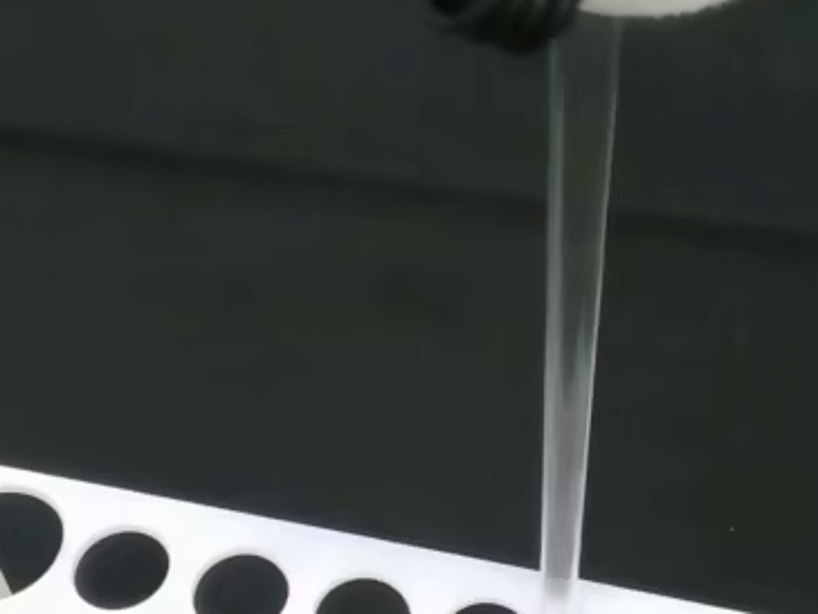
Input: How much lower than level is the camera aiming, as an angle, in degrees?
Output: 49 degrees.
